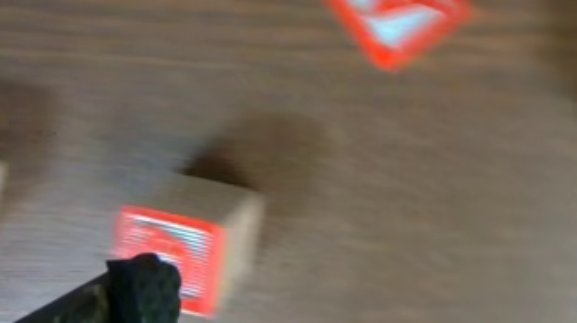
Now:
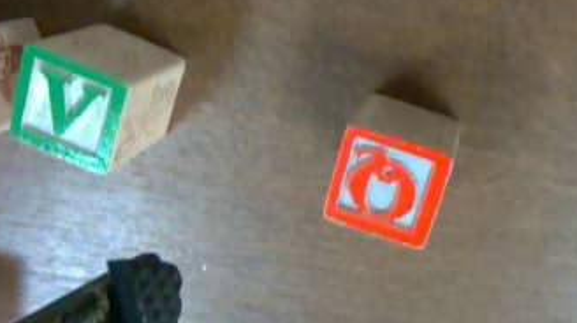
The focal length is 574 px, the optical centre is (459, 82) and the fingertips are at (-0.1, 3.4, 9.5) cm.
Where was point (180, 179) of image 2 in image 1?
[7, 279]
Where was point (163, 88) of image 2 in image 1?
out of view
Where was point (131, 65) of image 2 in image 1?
out of view
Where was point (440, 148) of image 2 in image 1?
[212, 217]
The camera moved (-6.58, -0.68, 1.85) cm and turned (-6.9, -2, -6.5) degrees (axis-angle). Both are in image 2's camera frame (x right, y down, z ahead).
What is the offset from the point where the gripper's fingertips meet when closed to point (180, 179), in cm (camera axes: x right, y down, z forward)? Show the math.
Match in image 1: (7, 279)
Lens distortion: small
Corrected for the turn = (7, 279) rotated by (6.9, 2, 6.5) degrees = (36, 153)
Parallax in x = 36 − 180 = -144 px
Pixels from centre = 36 − 459 = -423 px
Depth = (focal length × move right − pixels from centre × move ahead) ÷ parallax = (574 × (-6.58) − (-423) × 1.85) ÷ (-144) = (-3776.92 − (-782.55)) ÷ (-144) = -2994.37 ÷ (-144) = 20.8 cm
Right of the camera = (x − centre x) × depth ÷ focal length = (180 − 459) × 20.8 ÷ 574 = -10.1 cm
Down from the camera = (y − centre y) × depth ÷ focal length = (179 − 82) × 20.8 ÷ 574 = 3.5 cm
From the fingertips = (right, down, depth) − fingertips = (-10.1, 3.5, 20.8) − (-0.1, 3.4, 9.5) = (-10.0, 0.1, 11.3) cm
Between the fingers? no
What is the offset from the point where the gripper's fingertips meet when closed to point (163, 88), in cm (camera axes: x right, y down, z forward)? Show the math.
Match in image 1: out of view, so can't triangulate
Depth by eye ≈ 17.6 cm
Right of the camera = (x − centre x) × depth ÷ focal length = (163 − 459) × 17.6 ÷ 574 = -9.1 cm
Down from the camera = (y − centre y) × depth ÷ focal length = (88 − 82) × 17.6 ÷ 574 = 0.2 cm
From the fingertips = (right, down, depth) − fingertips = (-9.1, 0.2, 17.6) − (-0.1, 3.4, 9.5) = (-9.0, -3.2, 8.1) cm
Between the fingers? no
